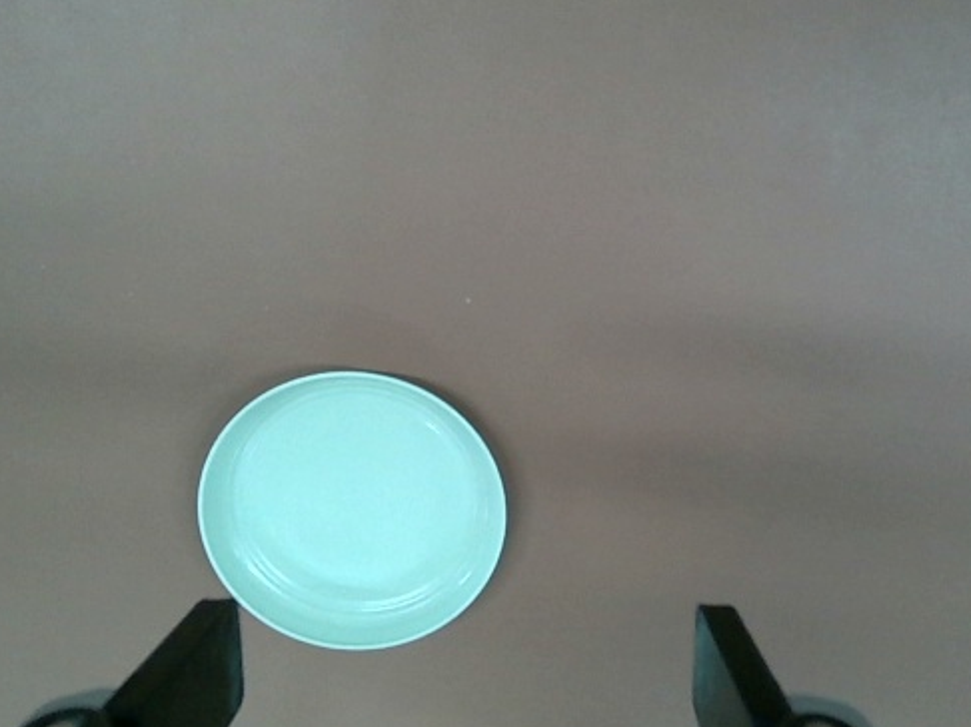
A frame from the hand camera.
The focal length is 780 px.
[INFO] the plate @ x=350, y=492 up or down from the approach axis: down
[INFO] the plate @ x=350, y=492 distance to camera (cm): 52.0
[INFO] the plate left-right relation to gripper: left
